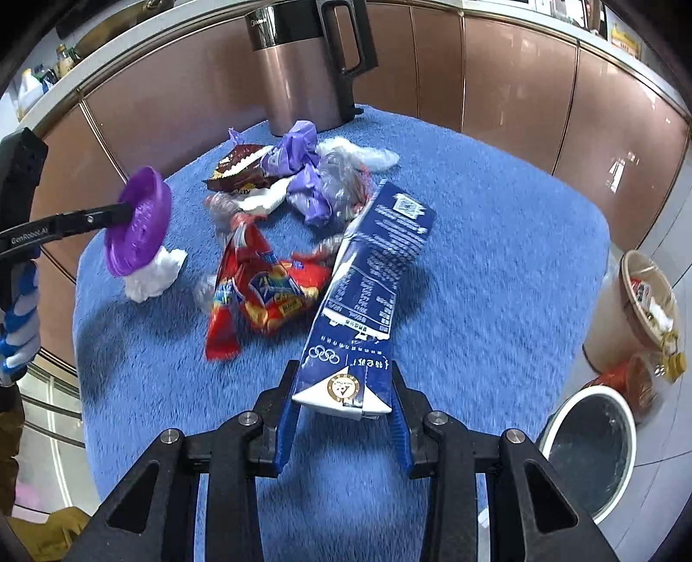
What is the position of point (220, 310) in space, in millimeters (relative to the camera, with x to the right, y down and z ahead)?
(-72, 6, 146)

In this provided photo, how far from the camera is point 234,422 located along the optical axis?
74mm

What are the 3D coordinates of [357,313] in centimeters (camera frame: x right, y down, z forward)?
(0.7, 0.6, 11.8)

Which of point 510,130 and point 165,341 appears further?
point 510,130

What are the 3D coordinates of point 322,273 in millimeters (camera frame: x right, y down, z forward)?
(-12, -17, 167)

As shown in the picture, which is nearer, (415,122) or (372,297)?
(372,297)

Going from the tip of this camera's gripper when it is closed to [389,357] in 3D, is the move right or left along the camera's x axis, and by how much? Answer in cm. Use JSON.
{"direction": "right", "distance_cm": 1.9}

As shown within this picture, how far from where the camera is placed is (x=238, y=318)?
0.163m

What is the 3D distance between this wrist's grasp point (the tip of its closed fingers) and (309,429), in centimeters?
3.8

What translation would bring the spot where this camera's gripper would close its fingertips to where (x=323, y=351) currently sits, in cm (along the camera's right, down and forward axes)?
(-0.8, -1.6, -2.4)

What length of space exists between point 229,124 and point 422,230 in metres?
0.524

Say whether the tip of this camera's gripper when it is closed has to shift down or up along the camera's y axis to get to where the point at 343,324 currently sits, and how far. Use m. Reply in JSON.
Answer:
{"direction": "up", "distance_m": 0.026}

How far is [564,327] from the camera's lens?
0.135 meters

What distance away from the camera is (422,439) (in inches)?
2.80

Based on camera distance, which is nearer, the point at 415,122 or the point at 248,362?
the point at 248,362

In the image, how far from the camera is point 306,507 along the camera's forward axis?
0.106 m

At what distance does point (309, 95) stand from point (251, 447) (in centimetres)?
41.9

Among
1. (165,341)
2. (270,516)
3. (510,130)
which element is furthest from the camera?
(510,130)

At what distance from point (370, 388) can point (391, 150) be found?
0.955ft

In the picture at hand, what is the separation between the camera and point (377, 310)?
0.121m

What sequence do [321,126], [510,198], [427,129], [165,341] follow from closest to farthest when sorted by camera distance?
[165,341] < [510,198] < [427,129] < [321,126]

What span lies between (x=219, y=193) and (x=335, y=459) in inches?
9.19

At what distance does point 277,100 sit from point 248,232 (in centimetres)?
33.8

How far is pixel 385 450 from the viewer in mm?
120

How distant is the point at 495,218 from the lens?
198 mm

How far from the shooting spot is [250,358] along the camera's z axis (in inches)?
6.33

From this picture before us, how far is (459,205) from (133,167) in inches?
22.15
